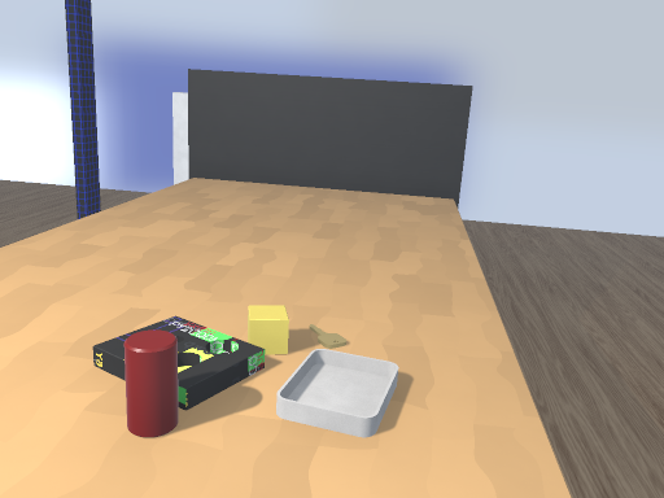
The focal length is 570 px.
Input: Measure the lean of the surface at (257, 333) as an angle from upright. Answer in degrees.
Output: 0
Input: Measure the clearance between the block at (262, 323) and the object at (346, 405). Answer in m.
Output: 0.027
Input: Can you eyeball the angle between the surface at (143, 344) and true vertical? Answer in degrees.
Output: 88
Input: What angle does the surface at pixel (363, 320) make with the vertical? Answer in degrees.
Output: 90
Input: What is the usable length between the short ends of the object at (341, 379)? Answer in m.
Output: 0.077
